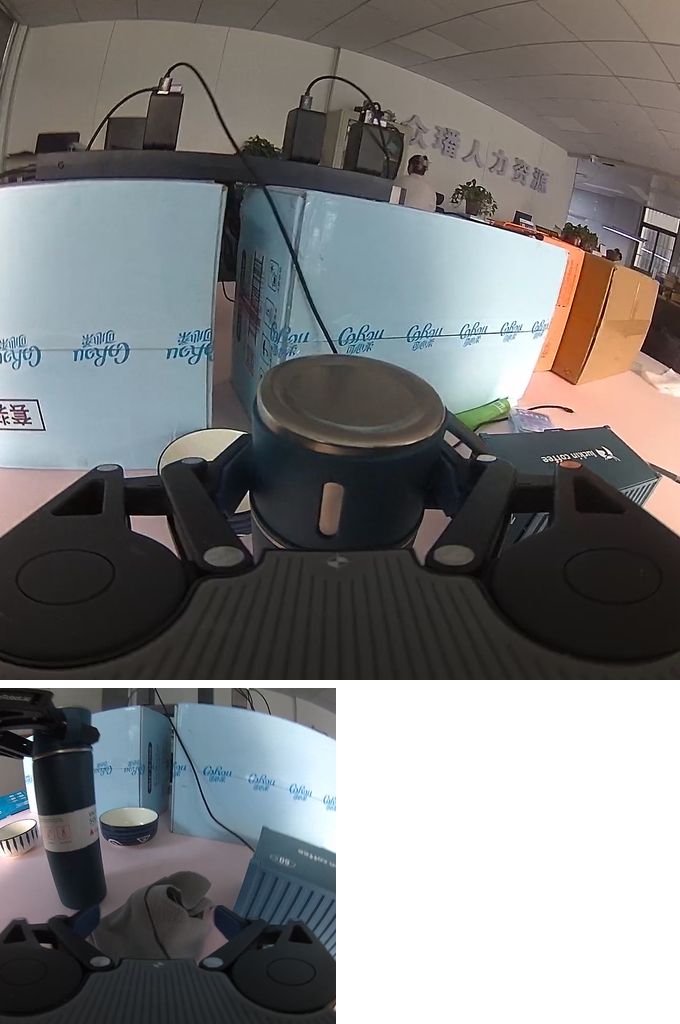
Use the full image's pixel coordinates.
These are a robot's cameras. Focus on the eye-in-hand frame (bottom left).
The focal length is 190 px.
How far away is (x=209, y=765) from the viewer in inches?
12.47

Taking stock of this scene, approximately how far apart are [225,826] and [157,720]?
275 millimetres

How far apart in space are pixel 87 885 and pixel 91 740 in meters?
0.145

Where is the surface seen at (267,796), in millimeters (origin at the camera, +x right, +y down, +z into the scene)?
(186, -111, 312)

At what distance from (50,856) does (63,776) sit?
83 millimetres

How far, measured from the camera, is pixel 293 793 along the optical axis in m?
0.293

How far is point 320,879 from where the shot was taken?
0.129 metres

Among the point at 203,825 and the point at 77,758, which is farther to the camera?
the point at 203,825

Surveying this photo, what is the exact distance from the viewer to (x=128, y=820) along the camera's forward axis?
0.393 metres

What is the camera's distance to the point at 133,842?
12.67 inches

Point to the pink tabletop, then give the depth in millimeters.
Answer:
(0, 884), 228 millimeters

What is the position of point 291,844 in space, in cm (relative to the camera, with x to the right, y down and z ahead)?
(13.9, -1.4, 18.5)

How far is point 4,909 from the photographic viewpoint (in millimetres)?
187

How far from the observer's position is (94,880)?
199mm

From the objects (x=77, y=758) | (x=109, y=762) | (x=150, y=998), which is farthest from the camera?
(x=109, y=762)

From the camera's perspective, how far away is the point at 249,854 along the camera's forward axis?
348mm

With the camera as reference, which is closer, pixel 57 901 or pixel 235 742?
pixel 57 901
